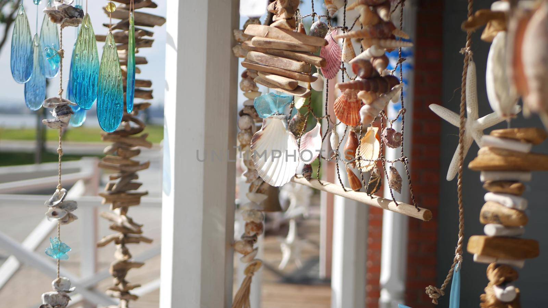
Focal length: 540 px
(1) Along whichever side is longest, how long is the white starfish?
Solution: 13.8 cm
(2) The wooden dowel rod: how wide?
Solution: 1.2 cm
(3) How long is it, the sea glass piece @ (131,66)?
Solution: 14.4 cm
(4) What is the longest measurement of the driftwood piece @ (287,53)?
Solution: 11.1 cm
